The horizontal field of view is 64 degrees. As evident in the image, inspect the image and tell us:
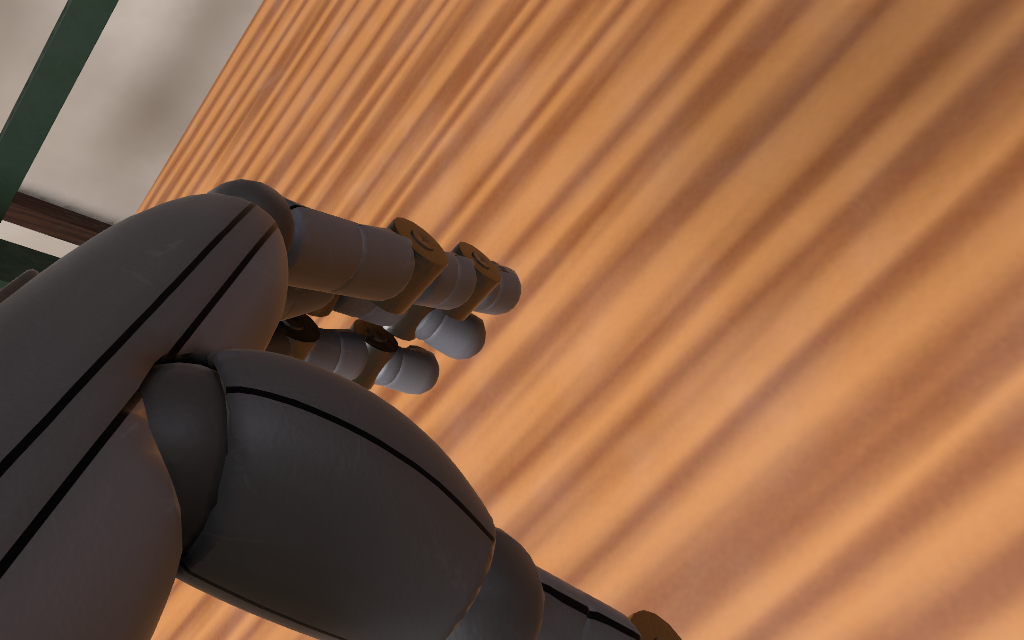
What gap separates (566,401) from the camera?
328 mm

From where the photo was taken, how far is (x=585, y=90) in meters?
0.377

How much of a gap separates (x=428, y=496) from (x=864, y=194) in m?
0.223

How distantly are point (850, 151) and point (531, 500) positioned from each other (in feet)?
0.569

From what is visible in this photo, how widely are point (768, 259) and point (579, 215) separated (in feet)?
0.320

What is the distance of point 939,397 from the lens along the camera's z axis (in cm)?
22.9

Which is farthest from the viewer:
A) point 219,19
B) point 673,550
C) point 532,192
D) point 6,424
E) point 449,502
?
point 219,19

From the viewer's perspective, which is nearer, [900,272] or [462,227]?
[900,272]

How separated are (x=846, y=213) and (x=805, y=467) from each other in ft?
0.273

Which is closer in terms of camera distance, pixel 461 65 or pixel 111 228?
pixel 111 228

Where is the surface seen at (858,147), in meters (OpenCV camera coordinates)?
(0.114, -0.057, 0.270)

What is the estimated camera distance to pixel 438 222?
0.431 metres

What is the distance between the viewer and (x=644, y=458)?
29.3 centimetres

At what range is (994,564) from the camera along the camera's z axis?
0.682 feet

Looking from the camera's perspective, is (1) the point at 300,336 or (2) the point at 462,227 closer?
(1) the point at 300,336

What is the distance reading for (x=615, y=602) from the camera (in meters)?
0.284

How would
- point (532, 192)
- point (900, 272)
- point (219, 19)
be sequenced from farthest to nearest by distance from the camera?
point (219, 19)
point (532, 192)
point (900, 272)

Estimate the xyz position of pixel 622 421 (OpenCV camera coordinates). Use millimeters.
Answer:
(41, 38, 305)

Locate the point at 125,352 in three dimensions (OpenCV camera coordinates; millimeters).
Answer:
(-36, 3, 76)

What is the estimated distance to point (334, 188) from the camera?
1.726ft

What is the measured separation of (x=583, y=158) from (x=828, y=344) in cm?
15.0

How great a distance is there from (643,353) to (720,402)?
40mm

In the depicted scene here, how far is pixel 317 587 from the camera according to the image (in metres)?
0.080
